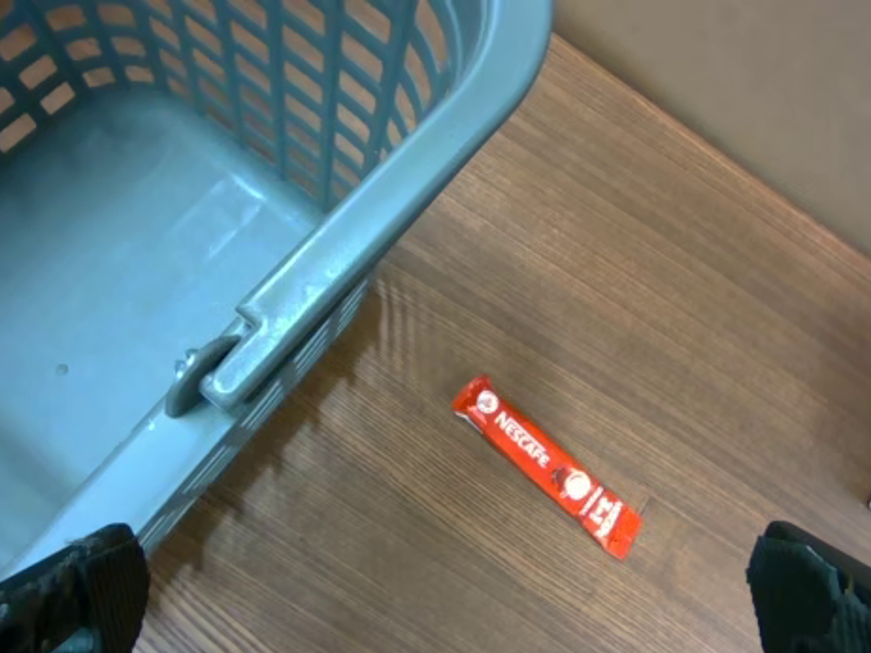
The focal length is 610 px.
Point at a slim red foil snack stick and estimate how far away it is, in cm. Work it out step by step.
Location: (608, 518)
Edge pixels: (464, 387), (632, 541)
Apparent size = sqrt((632 - 464)^2 + (541 - 387)^2) = 228 px
True size ≈ 15.7 cm
Distance = focal length * true size / apparent size = 610 * 15.7 / 228 = 42.0 cm
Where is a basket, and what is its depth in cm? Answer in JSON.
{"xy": [146, 168], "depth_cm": 40.4}
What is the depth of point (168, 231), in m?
0.398
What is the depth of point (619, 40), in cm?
49.7
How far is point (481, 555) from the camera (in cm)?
40.5
